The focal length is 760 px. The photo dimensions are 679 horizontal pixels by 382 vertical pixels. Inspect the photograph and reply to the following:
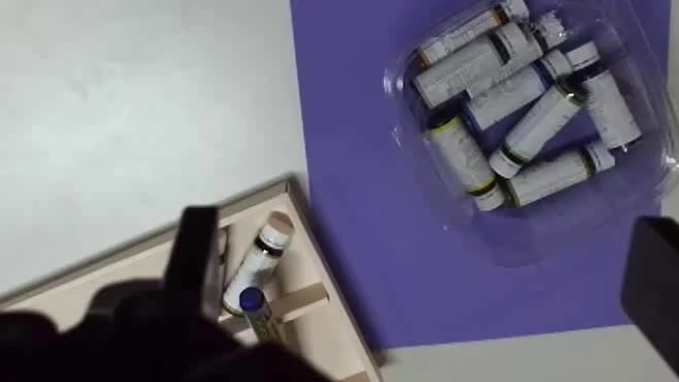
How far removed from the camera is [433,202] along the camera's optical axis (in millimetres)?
576

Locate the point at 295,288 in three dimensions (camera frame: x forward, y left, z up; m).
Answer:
(0.594, 0.035, -0.075)

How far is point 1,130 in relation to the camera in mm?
534

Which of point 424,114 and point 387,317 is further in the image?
point 387,317

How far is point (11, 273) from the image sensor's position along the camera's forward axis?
577 millimetres

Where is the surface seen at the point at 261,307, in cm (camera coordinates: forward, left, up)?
(53.8, 5.6, -8.2)

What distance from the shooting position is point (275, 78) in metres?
0.534

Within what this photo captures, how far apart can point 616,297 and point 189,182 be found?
13.62 inches

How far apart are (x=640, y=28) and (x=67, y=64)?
397 mm

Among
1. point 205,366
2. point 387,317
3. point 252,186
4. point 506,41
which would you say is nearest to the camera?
point 205,366

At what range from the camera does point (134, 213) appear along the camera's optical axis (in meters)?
0.565

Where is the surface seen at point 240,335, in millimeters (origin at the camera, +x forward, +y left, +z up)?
(588, 77, -112)

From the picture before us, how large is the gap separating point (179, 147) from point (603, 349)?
0.377 meters

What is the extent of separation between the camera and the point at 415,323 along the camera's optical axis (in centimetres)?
61.5

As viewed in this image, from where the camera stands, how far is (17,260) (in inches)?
22.57

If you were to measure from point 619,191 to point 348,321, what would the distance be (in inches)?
8.60

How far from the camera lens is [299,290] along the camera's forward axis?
1.949 feet

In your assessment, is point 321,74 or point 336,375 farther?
point 336,375

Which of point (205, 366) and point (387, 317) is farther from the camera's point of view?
point (387, 317)

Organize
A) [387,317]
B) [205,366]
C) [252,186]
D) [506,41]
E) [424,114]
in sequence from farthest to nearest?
[387,317] > [252,186] > [424,114] > [506,41] > [205,366]

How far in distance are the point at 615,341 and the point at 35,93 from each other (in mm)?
489

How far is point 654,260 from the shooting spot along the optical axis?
0.156m

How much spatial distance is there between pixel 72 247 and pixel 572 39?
1.294ft
